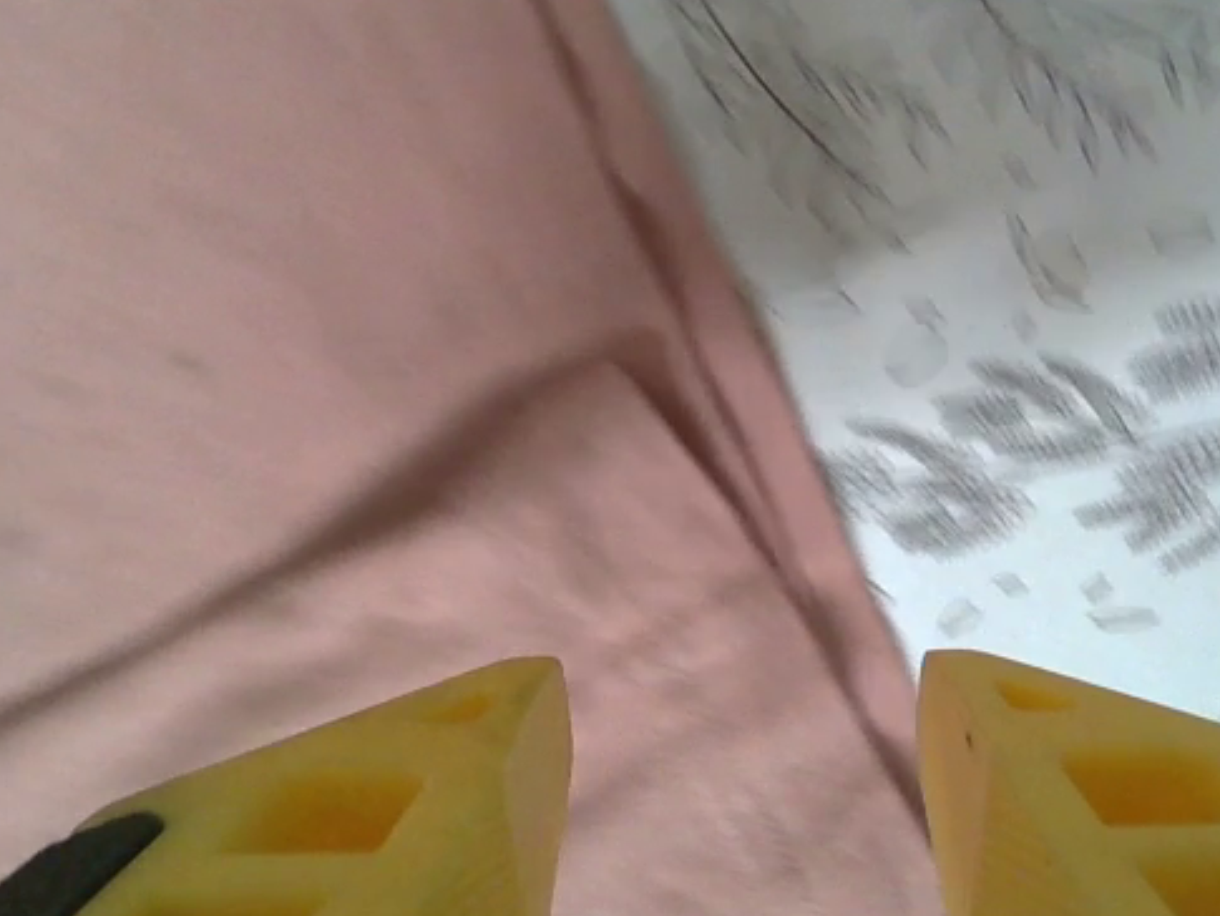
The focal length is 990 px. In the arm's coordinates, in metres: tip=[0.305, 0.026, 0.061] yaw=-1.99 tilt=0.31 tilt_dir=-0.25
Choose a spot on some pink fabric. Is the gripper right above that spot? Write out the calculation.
Pink fabric: pixel (348, 373)
Where the gripper would land: (757, 522)
Gap right in the picture ≈ -0.059 m
Gap up in the picture ≈ 0.023 m
Picture right, in the arm's axes = (cos(yaw), sin(yaw)) = (cos(-1.99), sin(-1.99)) = (-0.407, -0.913)
Picture up, in the arm's axes = (-sin(yaw), cos(yaw)) = (0.913, -0.407)
Move = gap right × picture right + gap up × picture up = -0.059 × (-0.407, -0.913) + 0.023 × (0.913, -0.407) = (0.045, 0.045) m
Goal = tip + move = (0.305, 0.026) + (0.045, 0.045) = (0.350, 0.071) m
Distance to move = √(0.045² + 0.045²) = 0.064 m
Lined up (within 0.02 m)? 0.064 ≥ 0.02, so no
